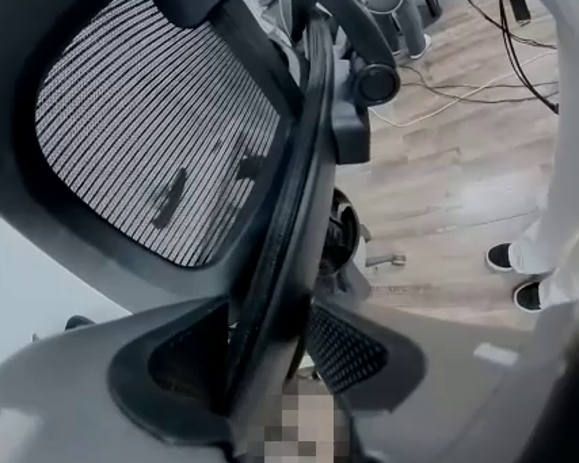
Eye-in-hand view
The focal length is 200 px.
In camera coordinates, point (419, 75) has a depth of 108.9 centimetres.
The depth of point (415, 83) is 110.2 centimetres.
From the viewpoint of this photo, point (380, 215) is 107.1 centimetres away.
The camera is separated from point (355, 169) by 128.3 centimetres.
